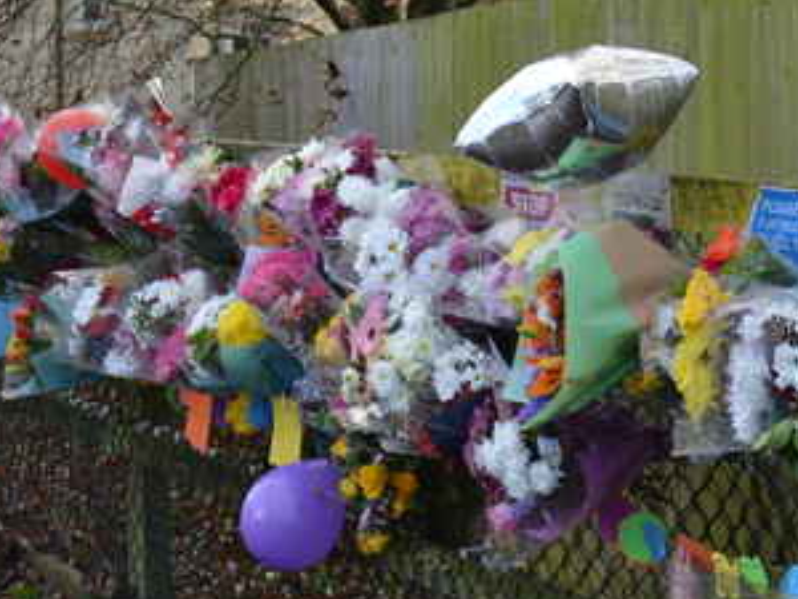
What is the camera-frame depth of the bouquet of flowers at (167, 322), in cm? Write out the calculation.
Opposite edges: (192, 268), (139, 379)
Real size parallel to the image plane: about 31.9 cm
Size in the image = sqrt((192 - 139)^2 + (379 - 268)^2) = 123 px
Focal length: about 2060 px
Depth = focal length * real size / size in the image = 2060 * 31.9 / 123 = 534.3 cm
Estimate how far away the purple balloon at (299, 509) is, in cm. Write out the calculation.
Opposite edges: (294, 461), (294, 572)
Real size parallel to the image plane: about 24.0 cm
Size in the image = 572 - 461 = 111 px
Depth = focal length * real size / size in the image = 2060 * 24.0 / 111 = 445.4 cm
